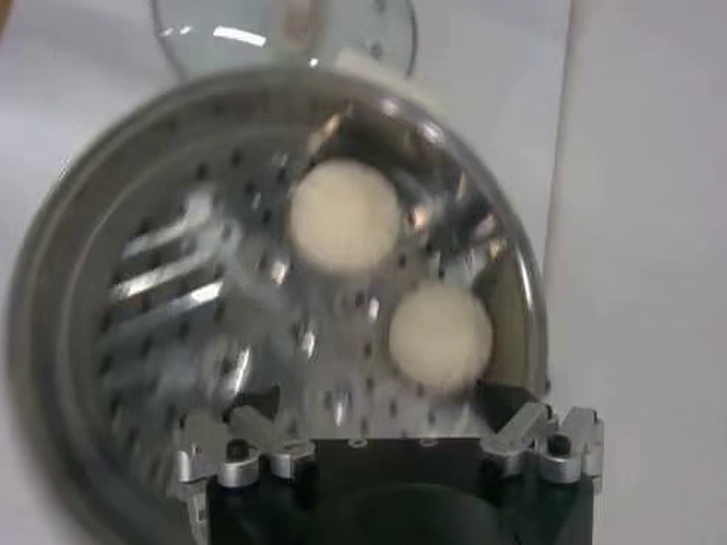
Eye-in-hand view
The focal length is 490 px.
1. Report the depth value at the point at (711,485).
54.3 cm
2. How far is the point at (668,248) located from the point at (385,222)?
46.1 cm
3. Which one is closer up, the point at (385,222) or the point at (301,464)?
the point at (301,464)
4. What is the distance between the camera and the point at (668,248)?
60.3 cm
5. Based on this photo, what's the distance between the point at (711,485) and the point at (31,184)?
76.4 cm
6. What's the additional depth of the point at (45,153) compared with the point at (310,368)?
10.2 cm
